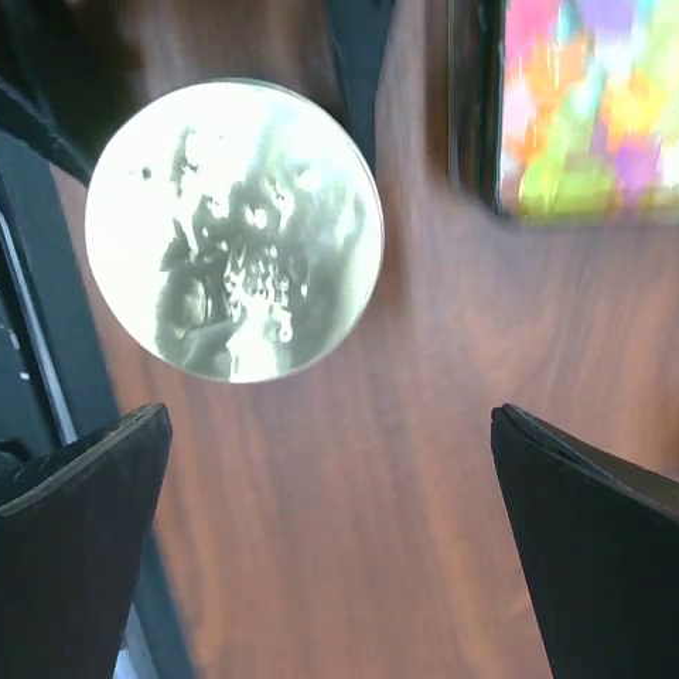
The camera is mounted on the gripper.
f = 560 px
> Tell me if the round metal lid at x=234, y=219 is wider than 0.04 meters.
Yes.
